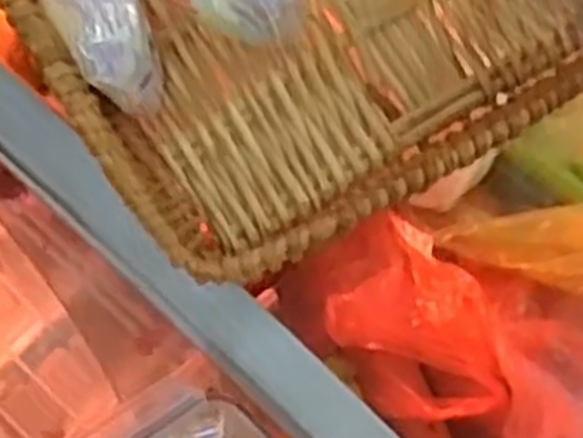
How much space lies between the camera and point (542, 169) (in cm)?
78.4

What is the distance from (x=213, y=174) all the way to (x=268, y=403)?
0.377 feet

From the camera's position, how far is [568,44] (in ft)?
1.775

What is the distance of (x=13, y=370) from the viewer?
0.753m

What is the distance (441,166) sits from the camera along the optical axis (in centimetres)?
44.5

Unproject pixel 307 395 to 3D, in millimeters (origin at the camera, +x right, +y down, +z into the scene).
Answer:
(8, 86, 506)

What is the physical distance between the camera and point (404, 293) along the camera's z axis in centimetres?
68.7

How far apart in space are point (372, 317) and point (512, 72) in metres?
0.205

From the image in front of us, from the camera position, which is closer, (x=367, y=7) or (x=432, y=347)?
(x=367, y=7)

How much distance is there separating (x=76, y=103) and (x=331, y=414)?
0.195 meters

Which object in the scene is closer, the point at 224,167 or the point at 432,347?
the point at 224,167

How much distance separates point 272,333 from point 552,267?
0.886ft

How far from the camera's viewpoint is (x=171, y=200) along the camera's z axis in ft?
1.617

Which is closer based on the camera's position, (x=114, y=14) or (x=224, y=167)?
(x=114, y=14)

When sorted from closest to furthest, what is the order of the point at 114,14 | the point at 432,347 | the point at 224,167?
1. the point at 114,14
2. the point at 224,167
3. the point at 432,347

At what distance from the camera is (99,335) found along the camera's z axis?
2.537 ft

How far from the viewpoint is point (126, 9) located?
17.97 inches

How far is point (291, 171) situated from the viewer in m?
0.508

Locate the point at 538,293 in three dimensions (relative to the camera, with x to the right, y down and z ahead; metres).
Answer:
(0.167, 0.051, 0.717)

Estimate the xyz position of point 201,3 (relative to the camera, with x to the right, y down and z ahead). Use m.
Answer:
(-0.040, -0.096, 0.461)

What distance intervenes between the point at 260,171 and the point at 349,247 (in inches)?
9.29

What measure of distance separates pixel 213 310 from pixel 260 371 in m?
0.038

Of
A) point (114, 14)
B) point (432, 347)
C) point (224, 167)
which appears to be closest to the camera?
point (114, 14)
